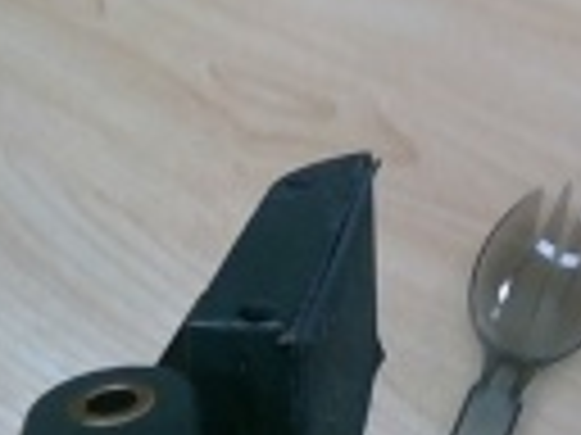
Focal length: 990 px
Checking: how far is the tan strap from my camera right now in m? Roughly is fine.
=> I can't find the tan strap in this picture.
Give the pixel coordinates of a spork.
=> column 515, row 391
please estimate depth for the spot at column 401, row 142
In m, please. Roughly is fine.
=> Around 0.24 m.
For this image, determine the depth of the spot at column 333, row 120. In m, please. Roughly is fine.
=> Roughly 0.25 m from the viewpoint.
